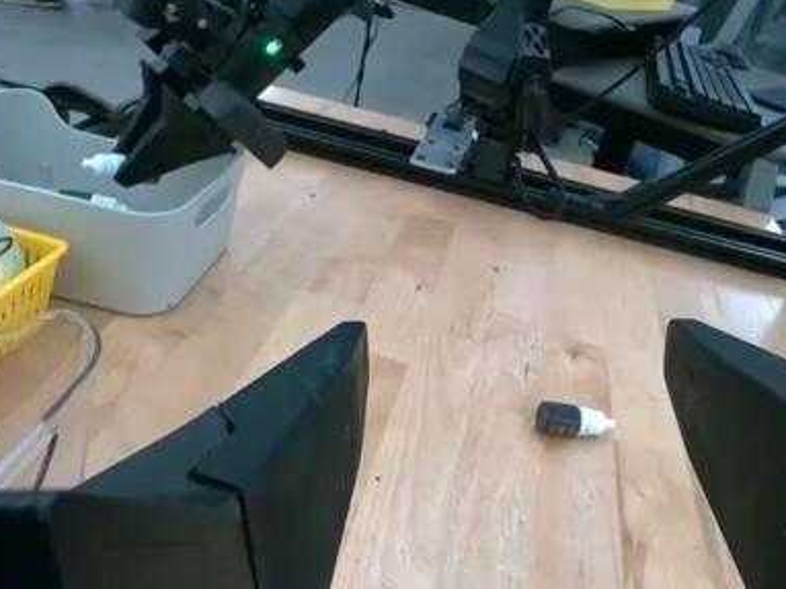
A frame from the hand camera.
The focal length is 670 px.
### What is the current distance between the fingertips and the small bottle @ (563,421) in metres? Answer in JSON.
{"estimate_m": 0.323}

